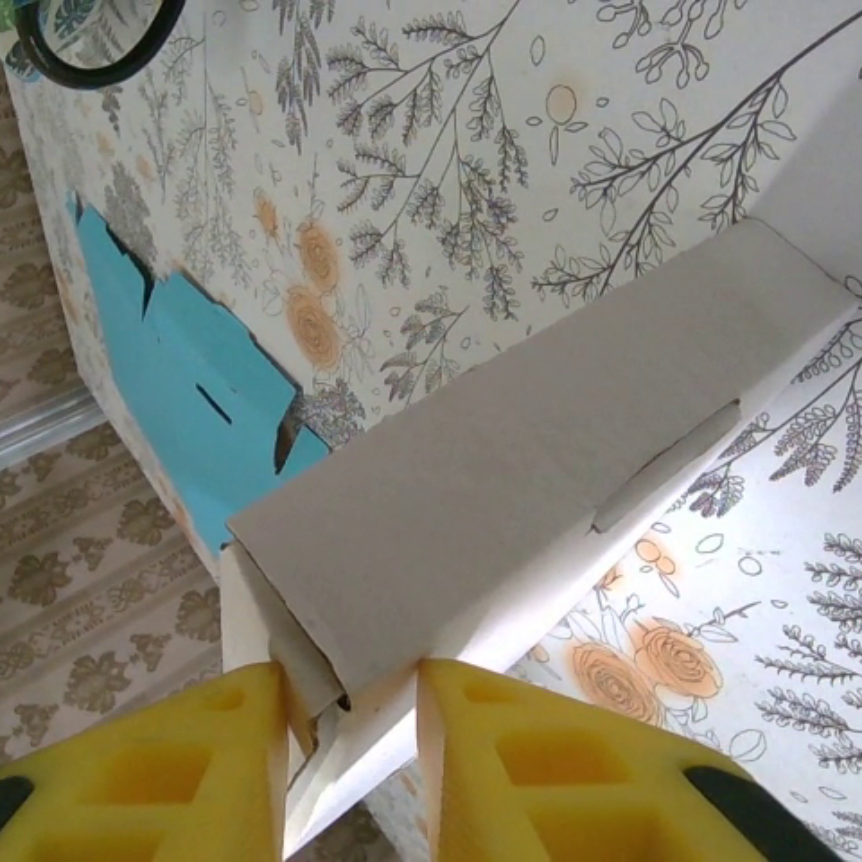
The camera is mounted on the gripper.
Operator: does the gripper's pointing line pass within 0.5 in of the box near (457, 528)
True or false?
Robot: false
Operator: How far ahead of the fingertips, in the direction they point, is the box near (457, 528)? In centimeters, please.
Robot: 1.0 cm
